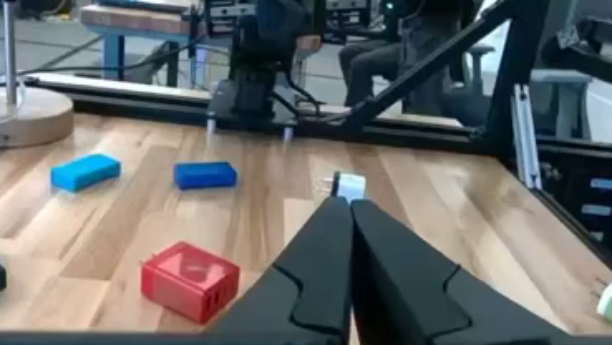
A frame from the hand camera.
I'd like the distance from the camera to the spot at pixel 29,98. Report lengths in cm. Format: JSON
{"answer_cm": 58.9}
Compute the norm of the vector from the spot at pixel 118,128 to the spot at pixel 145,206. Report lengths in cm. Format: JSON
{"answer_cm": 18.8}
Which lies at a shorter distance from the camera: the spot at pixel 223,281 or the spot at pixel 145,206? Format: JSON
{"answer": "spot at pixel 223,281"}
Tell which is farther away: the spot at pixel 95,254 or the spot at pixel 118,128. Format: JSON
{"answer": "spot at pixel 118,128"}
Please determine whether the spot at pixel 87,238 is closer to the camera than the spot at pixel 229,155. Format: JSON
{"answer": true}
